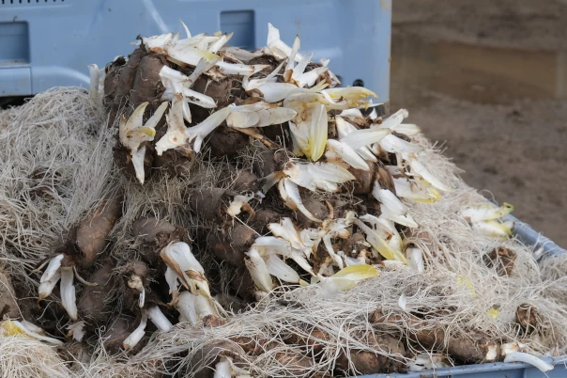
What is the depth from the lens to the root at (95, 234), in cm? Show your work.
Edges: (119, 191), (74, 263)
True size across the line of sight ≈ 11.4 cm
Apparent size = sqrt((119 - 74)^2 + (263 - 191)^2) = 85 px
Focal length ≈ 1670 px
Depth = focal length * true size / apparent size = 1670 * 11.4 / 85 = 224.0 cm
